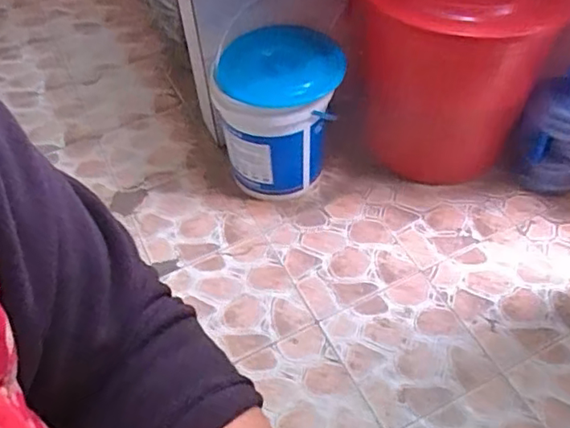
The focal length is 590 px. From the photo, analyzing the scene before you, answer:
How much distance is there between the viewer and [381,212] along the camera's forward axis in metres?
1.61

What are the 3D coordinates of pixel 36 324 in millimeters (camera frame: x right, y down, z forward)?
(-96, 43, 231)

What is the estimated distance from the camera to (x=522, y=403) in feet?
4.13

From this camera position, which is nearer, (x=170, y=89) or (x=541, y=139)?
(x=541, y=139)

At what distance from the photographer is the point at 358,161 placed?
1.76m

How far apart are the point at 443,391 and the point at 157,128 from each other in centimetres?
111.8

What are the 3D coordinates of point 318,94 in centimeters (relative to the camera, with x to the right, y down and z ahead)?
(7.8, -27.7, 136.5)

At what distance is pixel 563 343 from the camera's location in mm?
1321

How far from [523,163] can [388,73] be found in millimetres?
452

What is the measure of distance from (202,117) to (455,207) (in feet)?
2.70

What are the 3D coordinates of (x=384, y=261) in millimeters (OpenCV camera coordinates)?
(251, 120, 1507)

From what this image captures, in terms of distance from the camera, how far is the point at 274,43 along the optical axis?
1403 millimetres

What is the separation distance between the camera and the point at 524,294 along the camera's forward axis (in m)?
1.41

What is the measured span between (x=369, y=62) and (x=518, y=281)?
65.1 centimetres

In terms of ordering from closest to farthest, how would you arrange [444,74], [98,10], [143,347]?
[143,347]
[444,74]
[98,10]

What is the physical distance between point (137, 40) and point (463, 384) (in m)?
1.55

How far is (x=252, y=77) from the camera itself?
4.775 feet

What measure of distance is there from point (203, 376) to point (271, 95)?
1114mm

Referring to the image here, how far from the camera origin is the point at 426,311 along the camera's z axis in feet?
4.59

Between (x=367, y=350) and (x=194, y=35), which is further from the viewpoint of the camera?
(x=194, y=35)

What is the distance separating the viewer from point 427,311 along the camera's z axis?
1396 millimetres

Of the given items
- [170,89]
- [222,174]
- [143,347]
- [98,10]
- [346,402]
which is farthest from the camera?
[98,10]

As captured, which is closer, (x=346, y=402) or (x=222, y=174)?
(x=346, y=402)
